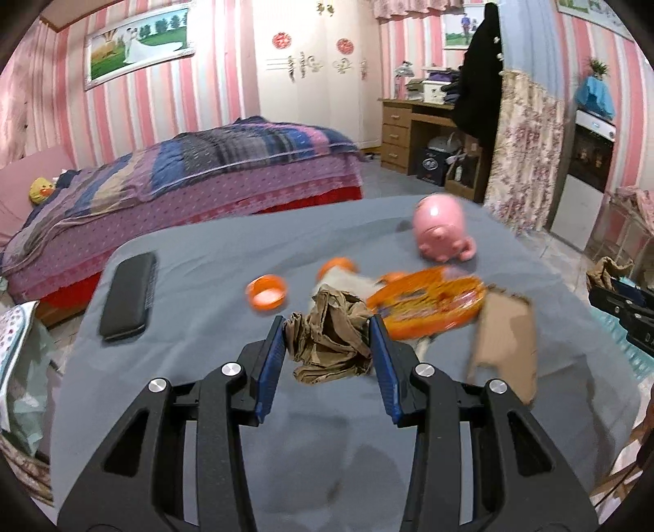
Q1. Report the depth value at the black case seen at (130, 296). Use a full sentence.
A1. The depth of the black case seen at (130, 296) is 254 mm.

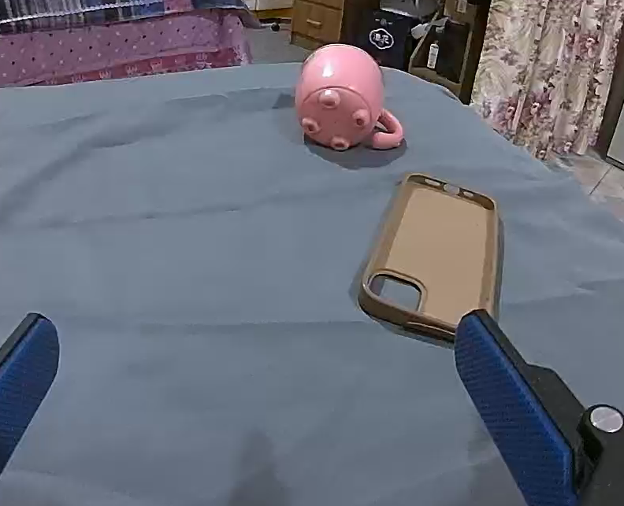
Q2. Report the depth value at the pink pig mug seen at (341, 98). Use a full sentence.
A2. The depth of the pink pig mug seen at (341, 98) is 374 mm.

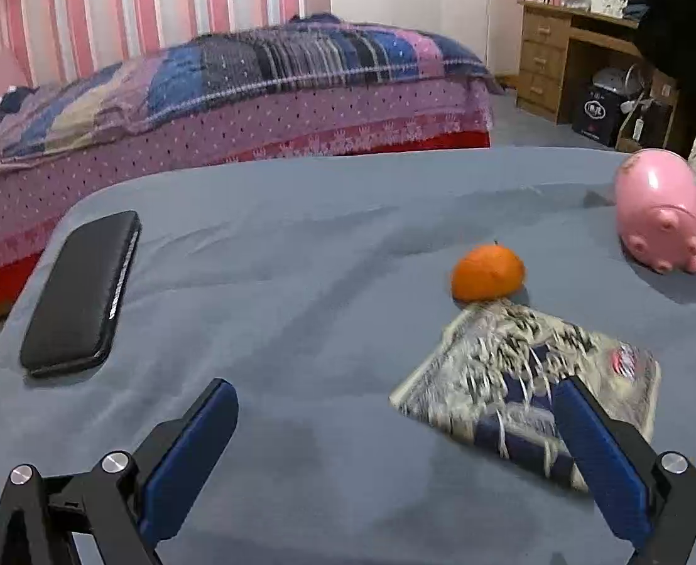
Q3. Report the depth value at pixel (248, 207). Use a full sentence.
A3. The depth of pixel (248, 207) is 304 mm.

